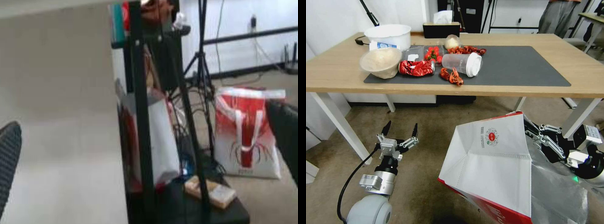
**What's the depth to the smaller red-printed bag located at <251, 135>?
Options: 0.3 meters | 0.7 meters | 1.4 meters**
1.4 meters

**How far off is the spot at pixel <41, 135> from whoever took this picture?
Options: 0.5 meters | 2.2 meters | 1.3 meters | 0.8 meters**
0.8 meters

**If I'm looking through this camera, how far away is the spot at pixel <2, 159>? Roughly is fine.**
0.1 meters

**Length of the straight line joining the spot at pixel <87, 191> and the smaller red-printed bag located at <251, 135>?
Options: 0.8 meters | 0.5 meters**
0.8 meters

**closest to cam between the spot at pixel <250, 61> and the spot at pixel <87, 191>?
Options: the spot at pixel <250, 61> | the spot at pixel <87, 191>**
the spot at pixel <87, 191>

